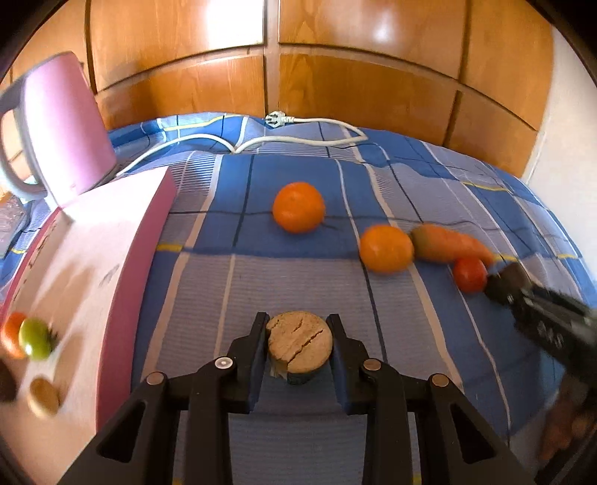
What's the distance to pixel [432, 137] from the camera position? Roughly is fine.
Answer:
It's roughly 15 inches from the lens.
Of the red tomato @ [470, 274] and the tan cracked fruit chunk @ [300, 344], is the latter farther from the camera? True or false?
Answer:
false
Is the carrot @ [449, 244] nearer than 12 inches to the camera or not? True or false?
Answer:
true
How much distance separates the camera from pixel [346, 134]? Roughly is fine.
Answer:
It's about 12 inches away.
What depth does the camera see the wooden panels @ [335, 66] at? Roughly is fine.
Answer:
That's 11 inches.
